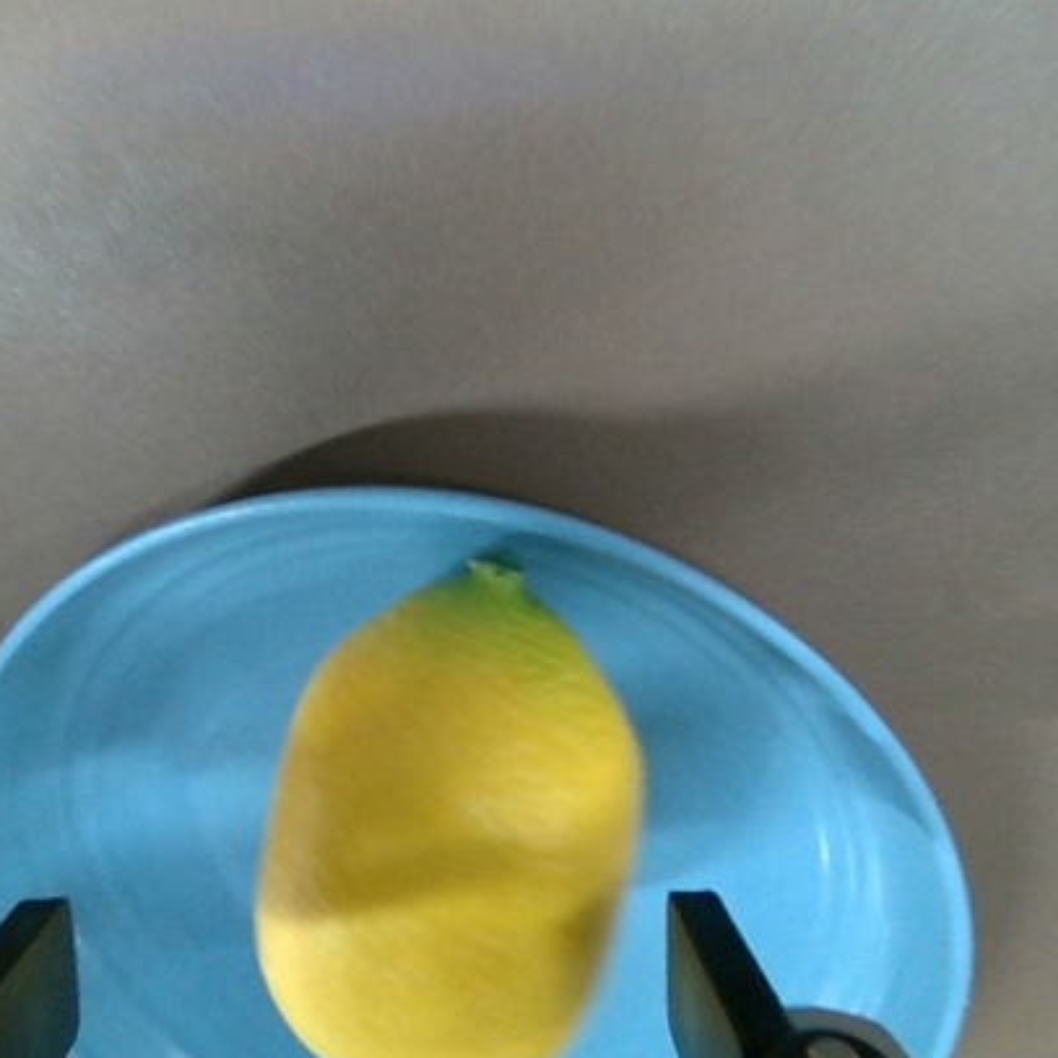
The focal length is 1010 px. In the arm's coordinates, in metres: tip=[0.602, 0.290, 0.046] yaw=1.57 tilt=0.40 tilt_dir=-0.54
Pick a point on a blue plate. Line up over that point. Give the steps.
Blue plate: pixel (94, 744)
Spot straight below the gripper: (374, 908)
Offset right in the image ≈ -0.075 m
Offset up in the image ≈ -0.010 m, after correcting for the viewing angle (in raw pixels, the point is above the landing spot)
Image right, in the arm's axes = (cos(yaw), sin(yaw)) = (cos(1.57), sin(1.57)) = (0.001, 1.000)
Image up, in the arm's axes = (-sin(yaw), cos(yaw)) = (-1.000, 0.001)
Move = offset right × image right + offset up × image up = -0.075 × (0.001, 1.000) + (-0.010) × (-1.000, 0.001) = (0.010, -0.075) m
Goal = tip + move = (0.602, 0.290) + (0.010, -0.075) = (0.612, 0.215) m
Length of the move = √(0.010² + (-0.075)²) = 0.076 m
Lined up to begin with (within 0.02 m)? 0.076 ≥ 0.02, so no
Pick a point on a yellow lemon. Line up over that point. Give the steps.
Yellow lemon: pixel (451, 825)
Spot straight below the gripper: (374, 908)
Offset right in the image ≈ 0.013 m
Offset up in the image ≈ 0.021 m
Image right, in the arm's axes = (cos(yaw), sin(yaw)) = (cos(1.57), sin(1.57)) = (0.001, 1.000)
Image up, in the arm's axes = (-sin(yaw), cos(yaw)) = (-1.000, 0.001)
Move = offset right × image right + offset up × image up = 0.013 × (0.001, 1.000) + 0.021 × (-1.000, 0.001) = (-0.021, 0.013) m
Goal = tip + move = (0.602, 0.290) + (-0.021, 0.013) = (0.581, 0.303) m
Length of the move = √((-0.021)² + 0.013²) = 0.025 m
Lined up to begin with (within 0.02 m)? 0.025 ≥ 0.02, so no
